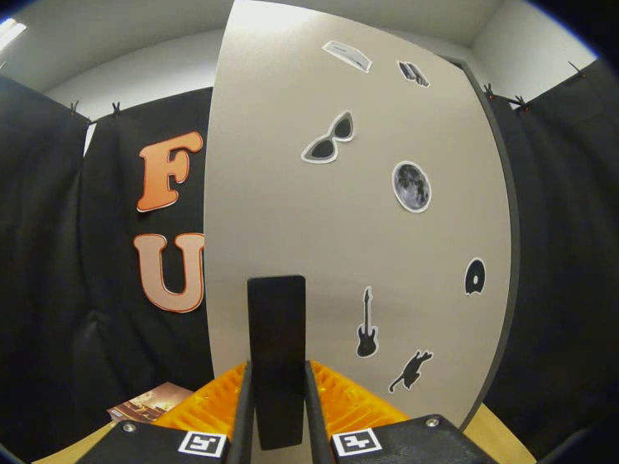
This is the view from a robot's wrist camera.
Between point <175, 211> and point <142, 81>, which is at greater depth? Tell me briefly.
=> Point <142, 81> is more distant.
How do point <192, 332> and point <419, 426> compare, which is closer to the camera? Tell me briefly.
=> Should be point <419, 426>.
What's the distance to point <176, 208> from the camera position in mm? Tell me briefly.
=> About 846 millimeters.
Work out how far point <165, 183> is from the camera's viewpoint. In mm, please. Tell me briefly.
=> 857 millimeters or so.
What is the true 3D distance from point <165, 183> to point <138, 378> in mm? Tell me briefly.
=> 896 millimeters or so.
